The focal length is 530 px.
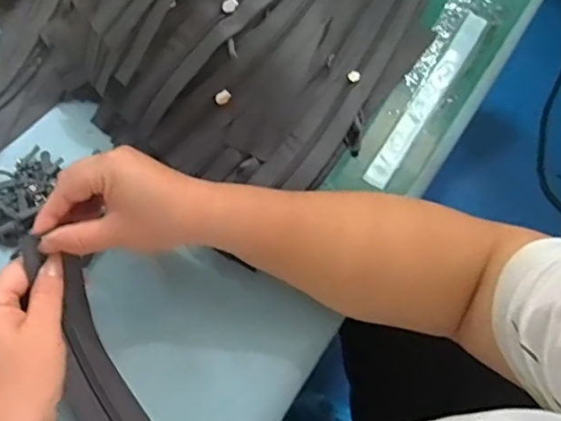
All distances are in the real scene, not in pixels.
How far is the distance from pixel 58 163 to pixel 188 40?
0.527 ft

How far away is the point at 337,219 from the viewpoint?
1.236ft

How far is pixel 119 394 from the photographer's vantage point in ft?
1.310

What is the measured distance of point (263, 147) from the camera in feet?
1.445

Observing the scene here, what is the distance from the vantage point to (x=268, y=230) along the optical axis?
0.369m

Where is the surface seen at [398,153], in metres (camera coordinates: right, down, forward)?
(0.100, -0.053, 0.472)

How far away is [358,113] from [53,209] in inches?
10.58

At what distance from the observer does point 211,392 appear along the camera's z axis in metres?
0.415

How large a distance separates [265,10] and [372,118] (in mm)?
137

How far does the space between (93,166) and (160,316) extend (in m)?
0.135

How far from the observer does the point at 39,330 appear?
337mm

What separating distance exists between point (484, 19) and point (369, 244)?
0.944ft

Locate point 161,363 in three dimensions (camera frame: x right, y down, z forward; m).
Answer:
(-0.092, 0.111, 0.413)

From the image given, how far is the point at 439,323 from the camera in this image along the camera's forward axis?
383 mm

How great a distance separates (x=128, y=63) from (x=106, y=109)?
0.211 ft

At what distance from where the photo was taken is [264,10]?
16.21 inches

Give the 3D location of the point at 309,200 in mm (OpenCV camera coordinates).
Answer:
(18, -10, 383)

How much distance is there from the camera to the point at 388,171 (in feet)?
1.536
